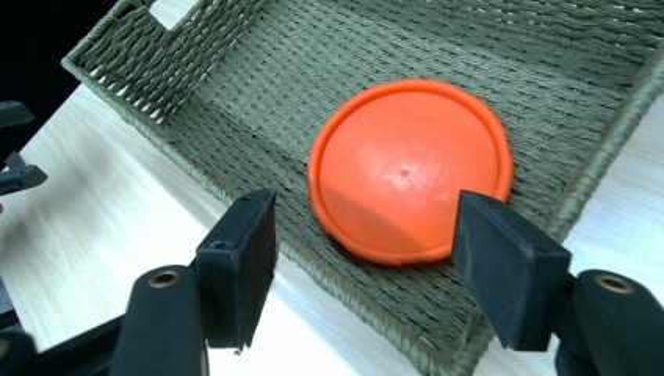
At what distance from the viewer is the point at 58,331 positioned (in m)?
0.342

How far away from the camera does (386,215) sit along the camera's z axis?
0.248 metres

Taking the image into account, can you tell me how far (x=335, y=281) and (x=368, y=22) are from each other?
0.980ft

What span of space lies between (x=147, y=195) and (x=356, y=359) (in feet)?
0.917

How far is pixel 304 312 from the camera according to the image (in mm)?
262

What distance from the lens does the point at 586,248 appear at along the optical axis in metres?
0.214

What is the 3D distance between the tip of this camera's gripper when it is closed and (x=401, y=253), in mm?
134

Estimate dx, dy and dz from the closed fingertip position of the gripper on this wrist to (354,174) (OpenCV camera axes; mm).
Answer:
(9, -17, 153)

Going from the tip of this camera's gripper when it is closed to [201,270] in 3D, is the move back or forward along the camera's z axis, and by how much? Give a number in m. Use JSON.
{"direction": "back", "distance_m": 0.043}

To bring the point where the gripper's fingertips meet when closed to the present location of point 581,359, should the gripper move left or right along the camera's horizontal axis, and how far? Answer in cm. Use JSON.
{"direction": "right", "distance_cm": 3.5}

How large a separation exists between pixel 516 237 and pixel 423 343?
0.224ft

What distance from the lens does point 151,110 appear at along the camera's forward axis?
37.0 cm

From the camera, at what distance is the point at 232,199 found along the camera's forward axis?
6.82 inches

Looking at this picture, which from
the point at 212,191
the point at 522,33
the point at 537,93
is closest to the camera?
the point at 212,191

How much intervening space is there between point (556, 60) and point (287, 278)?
27.6cm

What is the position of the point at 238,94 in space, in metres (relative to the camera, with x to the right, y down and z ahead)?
(-0.102, -0.103, 0.375)

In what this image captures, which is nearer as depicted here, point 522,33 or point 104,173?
point 522,33

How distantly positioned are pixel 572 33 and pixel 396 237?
20.8cm

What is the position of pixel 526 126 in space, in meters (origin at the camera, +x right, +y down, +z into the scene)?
(0.148, -0.047, 0.256)

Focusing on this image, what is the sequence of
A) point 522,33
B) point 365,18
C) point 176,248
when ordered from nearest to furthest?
1. point 522,33
2. point 176,248
3. point 365,18

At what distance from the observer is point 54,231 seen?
0.405 metres

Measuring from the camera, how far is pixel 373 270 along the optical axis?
0.833ft

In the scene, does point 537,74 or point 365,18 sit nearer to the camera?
point 537,74

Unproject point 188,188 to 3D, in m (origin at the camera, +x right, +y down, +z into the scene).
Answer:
(-0.149, 0.001, 0.354)

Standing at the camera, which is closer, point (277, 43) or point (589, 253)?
point (589, 253)

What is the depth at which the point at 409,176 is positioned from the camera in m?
0.252

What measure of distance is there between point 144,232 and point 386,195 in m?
0.258
